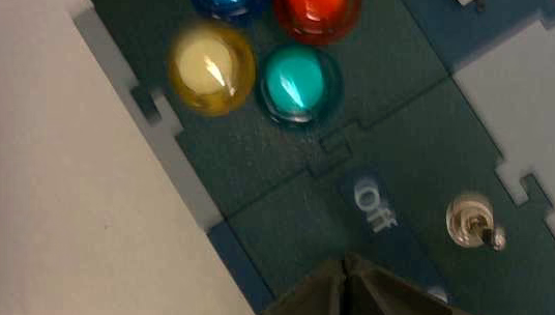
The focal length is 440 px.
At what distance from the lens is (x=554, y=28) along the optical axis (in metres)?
0.15

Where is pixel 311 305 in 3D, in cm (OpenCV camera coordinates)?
(0.7, 3.3, 9.5)

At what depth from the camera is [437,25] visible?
6.24 inches

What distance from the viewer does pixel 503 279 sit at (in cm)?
15.0

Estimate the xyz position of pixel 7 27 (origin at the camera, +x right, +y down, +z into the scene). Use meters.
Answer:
(-0.160, -0.077, 0.284)

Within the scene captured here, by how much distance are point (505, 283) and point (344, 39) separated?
0.11m

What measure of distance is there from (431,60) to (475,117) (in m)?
0.03

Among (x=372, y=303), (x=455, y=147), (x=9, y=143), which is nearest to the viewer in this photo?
(x=372, y=303)

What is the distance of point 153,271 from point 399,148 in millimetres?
170

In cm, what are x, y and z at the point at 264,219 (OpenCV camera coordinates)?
(-0.5, 2.3, 16.5)

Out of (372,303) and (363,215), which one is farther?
(363,215)

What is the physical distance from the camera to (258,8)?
0.17 metres

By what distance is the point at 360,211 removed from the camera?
6.27 inches

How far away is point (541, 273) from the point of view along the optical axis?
0.485 feet

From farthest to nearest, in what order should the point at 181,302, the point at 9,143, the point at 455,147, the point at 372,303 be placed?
the point at 9,143
the point at 181,302
the point at 455,147
the point at 372,303

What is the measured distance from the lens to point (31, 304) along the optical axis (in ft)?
0.89

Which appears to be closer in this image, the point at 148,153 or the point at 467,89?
the point at 467,89

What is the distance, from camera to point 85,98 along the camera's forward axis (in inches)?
10.74

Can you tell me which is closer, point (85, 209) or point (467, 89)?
point (467, 89)

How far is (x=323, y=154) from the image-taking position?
0.533 feet

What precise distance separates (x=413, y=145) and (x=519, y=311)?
72mm

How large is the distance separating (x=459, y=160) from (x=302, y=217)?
0.199 feet

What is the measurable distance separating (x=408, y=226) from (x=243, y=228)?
6.1cm
